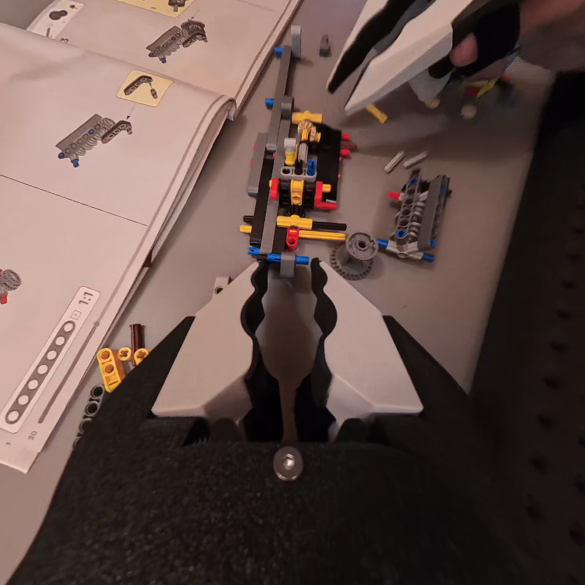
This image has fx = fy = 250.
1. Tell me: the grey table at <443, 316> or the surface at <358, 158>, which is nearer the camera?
the grey table at <443, 316>
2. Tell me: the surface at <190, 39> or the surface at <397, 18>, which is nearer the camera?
the surface at <397, 18>
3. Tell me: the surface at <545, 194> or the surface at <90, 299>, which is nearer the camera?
the surface at <90, 299>
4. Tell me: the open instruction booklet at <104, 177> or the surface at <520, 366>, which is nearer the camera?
the surface at <520, 366>
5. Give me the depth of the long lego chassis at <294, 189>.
154 mm
